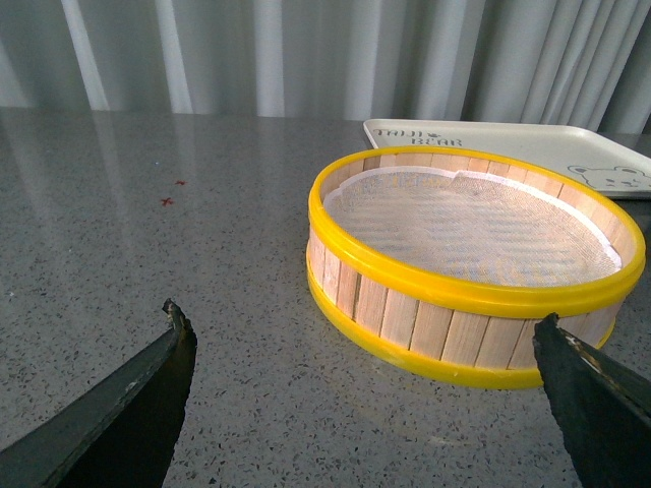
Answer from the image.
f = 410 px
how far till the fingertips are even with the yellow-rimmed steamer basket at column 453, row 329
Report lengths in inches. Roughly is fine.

roughly 3 in

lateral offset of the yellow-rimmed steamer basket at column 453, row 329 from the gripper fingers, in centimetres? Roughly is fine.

right by 6 cm

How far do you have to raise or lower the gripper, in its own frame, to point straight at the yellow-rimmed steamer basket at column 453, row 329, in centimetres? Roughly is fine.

down by 7 cm

